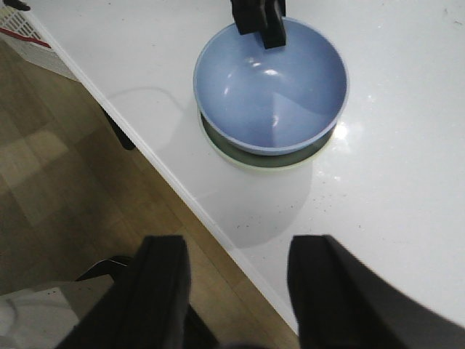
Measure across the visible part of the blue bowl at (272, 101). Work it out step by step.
True size ~ 13.5 cm
Edge pixels: (195, 97), (347, 78)
Apparent size = sqrt((347 - 195)**2 + (97 - 78)**2) = 153 px
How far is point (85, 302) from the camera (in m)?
0.747
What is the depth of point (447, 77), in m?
0.416
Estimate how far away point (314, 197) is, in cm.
36.1
